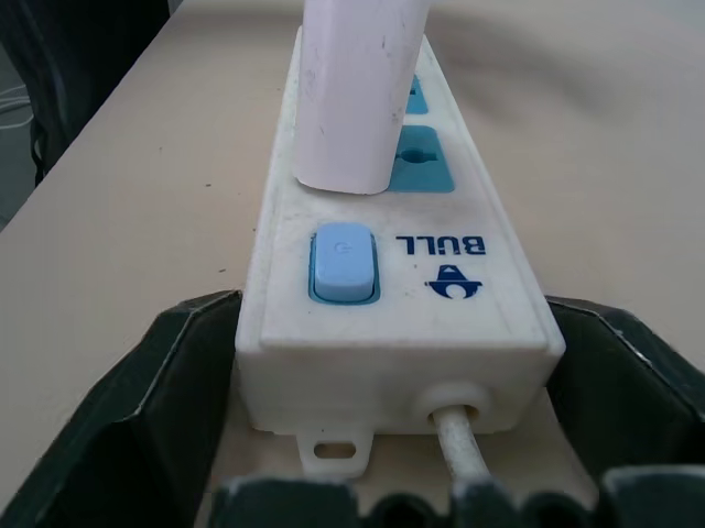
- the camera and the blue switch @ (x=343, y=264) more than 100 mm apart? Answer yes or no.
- no
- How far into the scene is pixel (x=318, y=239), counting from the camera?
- 84 mm
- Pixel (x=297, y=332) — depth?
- 72 mm
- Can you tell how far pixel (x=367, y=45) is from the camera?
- 78 mm
